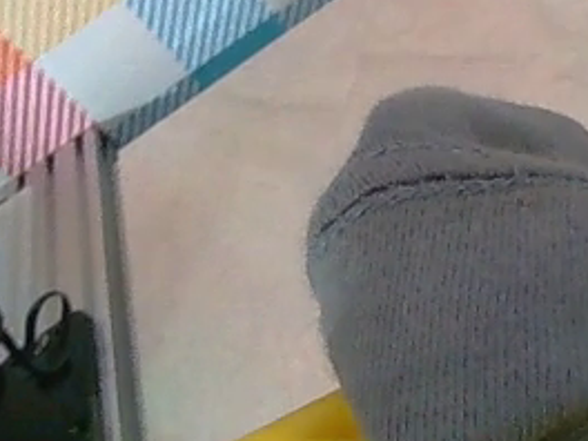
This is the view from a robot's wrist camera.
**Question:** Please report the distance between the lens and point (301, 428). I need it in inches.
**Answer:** Around 3.3in.

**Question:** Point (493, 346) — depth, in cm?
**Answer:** Roughly 7.2cm from the viewpoint.

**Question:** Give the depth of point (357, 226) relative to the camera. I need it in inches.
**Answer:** About 3.3in from the camera.

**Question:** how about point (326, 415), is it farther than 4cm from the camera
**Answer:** Yes

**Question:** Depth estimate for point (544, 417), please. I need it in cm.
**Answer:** 7.0cm from the camera.

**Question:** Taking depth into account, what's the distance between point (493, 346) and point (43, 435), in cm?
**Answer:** roughly 43.6cm

